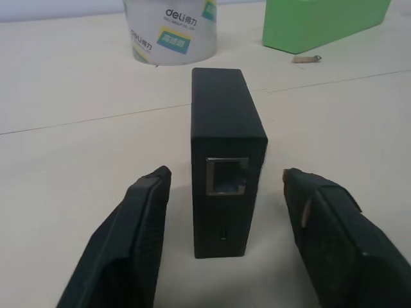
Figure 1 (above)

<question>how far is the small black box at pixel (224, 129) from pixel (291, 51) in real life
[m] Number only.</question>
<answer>0.239</answer>
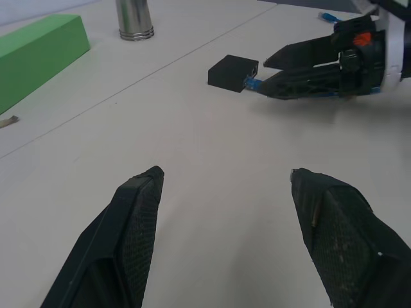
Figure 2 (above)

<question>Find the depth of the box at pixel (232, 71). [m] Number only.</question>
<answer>0.297</answer>
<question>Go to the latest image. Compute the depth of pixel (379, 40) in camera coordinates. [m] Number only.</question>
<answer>0.192</answer>
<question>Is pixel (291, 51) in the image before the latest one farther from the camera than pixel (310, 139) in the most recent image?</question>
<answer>yes</answer>
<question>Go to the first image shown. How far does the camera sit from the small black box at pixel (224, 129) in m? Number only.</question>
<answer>0.074</answer>
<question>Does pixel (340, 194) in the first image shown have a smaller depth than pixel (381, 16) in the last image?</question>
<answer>yes</answer>
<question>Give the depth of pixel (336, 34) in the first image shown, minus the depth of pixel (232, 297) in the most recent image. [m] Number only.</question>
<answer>0.165</answer>
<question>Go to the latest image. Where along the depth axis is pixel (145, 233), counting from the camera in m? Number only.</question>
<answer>0.078</answer>
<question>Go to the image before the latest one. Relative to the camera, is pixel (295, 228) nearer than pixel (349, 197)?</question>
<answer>no</answer>
